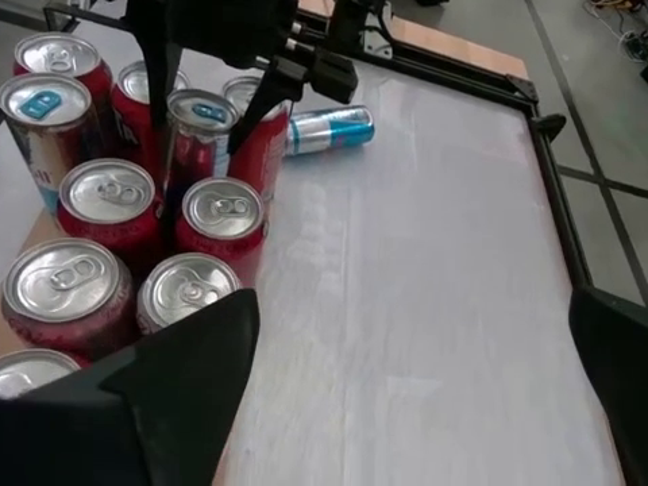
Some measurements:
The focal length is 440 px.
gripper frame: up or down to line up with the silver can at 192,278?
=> down
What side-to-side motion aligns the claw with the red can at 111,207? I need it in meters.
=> 0.175 left
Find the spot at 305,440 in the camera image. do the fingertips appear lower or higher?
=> Higher
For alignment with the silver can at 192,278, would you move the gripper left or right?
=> left
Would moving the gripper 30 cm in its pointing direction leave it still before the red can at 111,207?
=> No
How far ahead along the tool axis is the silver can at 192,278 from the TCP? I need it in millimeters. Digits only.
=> 146
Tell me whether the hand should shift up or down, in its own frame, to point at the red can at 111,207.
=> down
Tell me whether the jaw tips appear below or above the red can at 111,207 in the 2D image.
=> Below
